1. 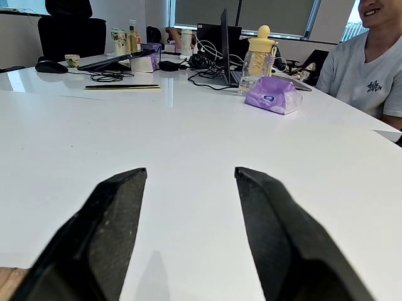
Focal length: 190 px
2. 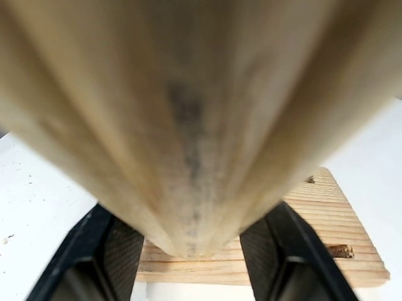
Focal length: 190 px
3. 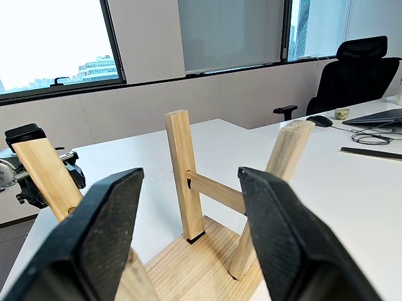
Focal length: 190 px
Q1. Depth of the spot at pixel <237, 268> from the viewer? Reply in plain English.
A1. From the lens, the spot at pixel <237, 268> is about 9.5 in away.

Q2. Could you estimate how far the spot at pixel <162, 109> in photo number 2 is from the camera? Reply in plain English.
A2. Looking through the camera, the spot at pixel <162, 109> in photo number 2 is about 1.7 in away.

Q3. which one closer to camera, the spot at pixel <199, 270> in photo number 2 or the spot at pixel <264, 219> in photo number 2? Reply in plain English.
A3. From the camera's viewpoint, the closer of the spot at pixel <199, 270> in photo number 2 and the spot at pixel <264, 219> in photo number 2 is the spot at pixel <264, 219> in photo number 2.

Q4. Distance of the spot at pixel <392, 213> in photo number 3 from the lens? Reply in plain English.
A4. The spot at pixel <392, 213> in photo number 3 is at a depth of 13.8 in.

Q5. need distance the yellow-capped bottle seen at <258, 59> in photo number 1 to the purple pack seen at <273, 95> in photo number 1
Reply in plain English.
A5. The yellow-capped bottle seen at <258, 59> in photo number 1 and the purple pack seen at <273, 95> in photo number 1 are 5.5 in apart.

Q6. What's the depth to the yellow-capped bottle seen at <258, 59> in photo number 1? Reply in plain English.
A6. The camera sees the yellow-capped bottle seen at <258, 59> in photo number 1 at a depth of 21.7 in.

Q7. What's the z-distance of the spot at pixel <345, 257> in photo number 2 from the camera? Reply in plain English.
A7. In camera coordinates, the spot at pixel <345, 257> in photo number 2 has a depth of 5.0 in.

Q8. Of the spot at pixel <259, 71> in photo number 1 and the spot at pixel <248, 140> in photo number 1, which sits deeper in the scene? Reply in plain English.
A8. Of the spot at pixel <259, 71> in photo number 1 and the spot at pixel <248, 140> in photo number 1, the one with the larger depth is the spot at pixel <259, 71> in photo number 1.

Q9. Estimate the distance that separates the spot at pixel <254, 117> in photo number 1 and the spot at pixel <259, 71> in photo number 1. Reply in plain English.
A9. The vector from the spot at pixel <254, 117> in photo number 1 to the spot at pixel <259, 71> in photo number 1 has a length of 7.7 in.

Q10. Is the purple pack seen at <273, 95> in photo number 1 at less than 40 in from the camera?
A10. Yes.

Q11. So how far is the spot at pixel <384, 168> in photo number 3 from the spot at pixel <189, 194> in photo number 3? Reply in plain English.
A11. The vector from the spot at pixel <384, 168> in photo number 3 to the spot at pixel <189, 194> in photo number 3 has a length of 20.9 in.

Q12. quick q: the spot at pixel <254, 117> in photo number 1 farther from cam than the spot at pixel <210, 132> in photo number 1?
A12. Yes.

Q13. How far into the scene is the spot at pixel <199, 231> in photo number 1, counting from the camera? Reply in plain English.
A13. The camera is separated from the spot at pixel <199, 231> in photo number 1 by 7.1 in.

